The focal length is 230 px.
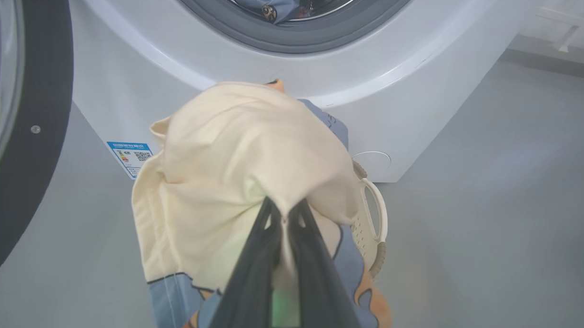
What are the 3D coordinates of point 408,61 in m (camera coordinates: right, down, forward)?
(0.152, -0.134, 0.296)

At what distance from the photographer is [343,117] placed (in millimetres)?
352

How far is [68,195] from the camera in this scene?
0.437 meters

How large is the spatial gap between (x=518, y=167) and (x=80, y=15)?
0.943 metres

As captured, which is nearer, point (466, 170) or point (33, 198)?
point (33, 198)

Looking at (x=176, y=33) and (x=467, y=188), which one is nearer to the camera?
(x=176, y=33)

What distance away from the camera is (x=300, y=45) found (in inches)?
11.17

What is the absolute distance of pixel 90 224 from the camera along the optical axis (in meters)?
0.409

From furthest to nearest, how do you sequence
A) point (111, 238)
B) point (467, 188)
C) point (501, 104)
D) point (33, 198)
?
point (501, 104) → point (467, 188) → point (111, 238) → point (33, 198)

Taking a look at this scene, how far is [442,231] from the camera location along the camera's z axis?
1.559 ft

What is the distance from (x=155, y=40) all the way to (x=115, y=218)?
1.096ft

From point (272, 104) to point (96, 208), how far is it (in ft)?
1.597

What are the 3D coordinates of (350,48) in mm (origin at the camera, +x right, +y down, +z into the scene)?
(74, -145, 288)

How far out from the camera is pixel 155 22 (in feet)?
0.811

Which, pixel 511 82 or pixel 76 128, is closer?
pixel 76 128

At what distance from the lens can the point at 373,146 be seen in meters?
0.411

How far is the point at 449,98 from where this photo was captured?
337 mm

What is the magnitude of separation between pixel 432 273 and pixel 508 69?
46.65 inches

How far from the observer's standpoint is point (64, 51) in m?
0.189

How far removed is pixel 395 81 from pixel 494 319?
42.6cm

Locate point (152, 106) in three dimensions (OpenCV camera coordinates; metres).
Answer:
(-0.193, -0.079, 0.317)

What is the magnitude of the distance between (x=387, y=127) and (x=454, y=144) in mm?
412

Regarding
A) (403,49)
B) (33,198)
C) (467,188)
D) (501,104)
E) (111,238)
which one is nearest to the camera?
(33,198)
